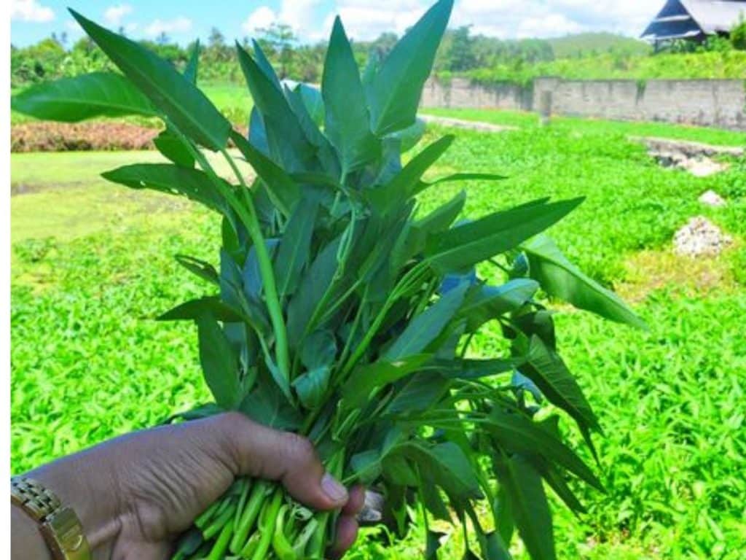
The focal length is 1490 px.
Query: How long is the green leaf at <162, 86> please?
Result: Around 5 inches
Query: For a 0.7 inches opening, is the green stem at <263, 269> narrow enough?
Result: Yes
